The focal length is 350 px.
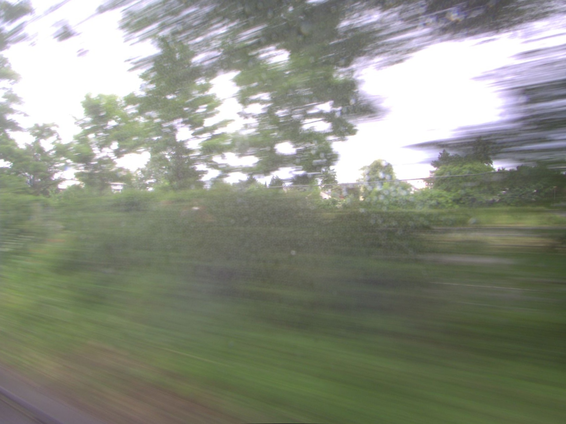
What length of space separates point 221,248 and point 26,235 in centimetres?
562

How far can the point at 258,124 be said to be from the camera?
163 inches

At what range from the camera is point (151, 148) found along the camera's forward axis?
17206mm

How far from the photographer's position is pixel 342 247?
303 cm

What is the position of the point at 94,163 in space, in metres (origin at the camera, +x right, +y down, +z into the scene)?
(-11.35, -2.82, 20.97)

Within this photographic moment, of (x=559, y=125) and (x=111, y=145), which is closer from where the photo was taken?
(x=559, y=125)

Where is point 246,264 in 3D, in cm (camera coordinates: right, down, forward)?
(-33, 46, 310)

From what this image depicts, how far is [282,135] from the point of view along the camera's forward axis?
2.81 meters

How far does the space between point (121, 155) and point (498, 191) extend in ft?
80.0

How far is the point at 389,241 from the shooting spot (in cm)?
320

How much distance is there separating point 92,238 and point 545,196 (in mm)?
4802

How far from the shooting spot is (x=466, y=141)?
2.49 m

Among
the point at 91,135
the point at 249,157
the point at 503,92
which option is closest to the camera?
the point at 503,92

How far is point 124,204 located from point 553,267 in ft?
56.2

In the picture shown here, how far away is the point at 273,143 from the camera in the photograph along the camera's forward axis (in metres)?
13.5

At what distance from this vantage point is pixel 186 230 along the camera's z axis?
3713 millimetres

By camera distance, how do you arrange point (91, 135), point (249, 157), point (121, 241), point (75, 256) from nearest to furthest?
point (75, 256) → point (121, 241) → point (249, 157) → point (91, 135)

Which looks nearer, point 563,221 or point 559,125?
point 563,221

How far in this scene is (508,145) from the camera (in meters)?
2.50

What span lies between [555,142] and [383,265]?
155 cm

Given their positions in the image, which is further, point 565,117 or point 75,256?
point 75,256

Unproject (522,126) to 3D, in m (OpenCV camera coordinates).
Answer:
(1.77, -0.61, 2.58)

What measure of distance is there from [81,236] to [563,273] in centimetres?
512
